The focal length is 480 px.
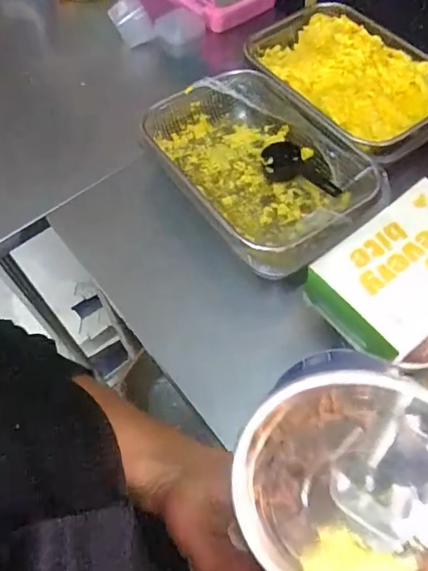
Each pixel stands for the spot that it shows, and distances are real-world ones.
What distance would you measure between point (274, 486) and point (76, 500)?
0.343 ft

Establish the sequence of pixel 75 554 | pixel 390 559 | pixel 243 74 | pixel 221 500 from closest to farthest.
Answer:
1. pixel 75 554
2. pixel 390 559
3. pixel 221 500
4. pixel 243 74

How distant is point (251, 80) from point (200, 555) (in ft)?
1.929

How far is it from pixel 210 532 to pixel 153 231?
45.2 cm

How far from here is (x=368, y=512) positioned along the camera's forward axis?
25.3 centimetres

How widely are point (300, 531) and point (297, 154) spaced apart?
491 mm

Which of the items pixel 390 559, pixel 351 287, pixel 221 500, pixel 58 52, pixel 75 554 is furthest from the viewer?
pixel 58 52

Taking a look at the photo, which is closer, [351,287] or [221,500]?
[221,500]

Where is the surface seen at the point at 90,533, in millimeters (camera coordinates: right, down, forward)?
(-58, 114, 240)

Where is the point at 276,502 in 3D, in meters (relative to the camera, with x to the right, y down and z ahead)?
(0.034, 0.115, 0.278)

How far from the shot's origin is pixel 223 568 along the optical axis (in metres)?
0.350

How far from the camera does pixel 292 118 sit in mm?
666

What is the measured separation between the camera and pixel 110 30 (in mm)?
1052

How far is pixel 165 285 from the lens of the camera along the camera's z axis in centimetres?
73.1

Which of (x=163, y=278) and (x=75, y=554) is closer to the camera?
(x=75, y=554)

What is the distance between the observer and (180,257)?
72.3 cm

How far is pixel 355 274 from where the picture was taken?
0.452m

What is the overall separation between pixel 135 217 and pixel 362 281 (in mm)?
384

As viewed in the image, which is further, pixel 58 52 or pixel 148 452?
pixel 58 52

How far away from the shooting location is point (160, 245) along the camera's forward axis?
724 millimetres

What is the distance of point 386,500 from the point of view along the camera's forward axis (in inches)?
10.03

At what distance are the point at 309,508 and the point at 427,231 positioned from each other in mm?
312

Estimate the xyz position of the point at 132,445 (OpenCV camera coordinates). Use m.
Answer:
(-0.060, 0.115, 0.370)
